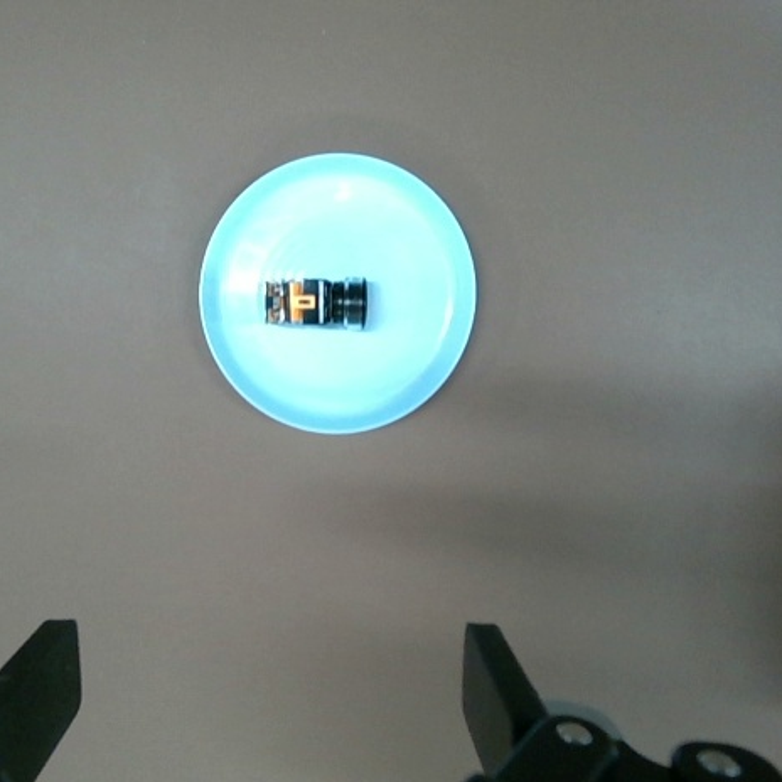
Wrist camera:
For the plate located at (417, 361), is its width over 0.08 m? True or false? True
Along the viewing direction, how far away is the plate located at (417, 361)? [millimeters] Maybe 450 mm.
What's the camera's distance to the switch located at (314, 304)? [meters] Maybe 0.421 m.
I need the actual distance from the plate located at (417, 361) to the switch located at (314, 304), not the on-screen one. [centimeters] Best guess: 8.4 cm.
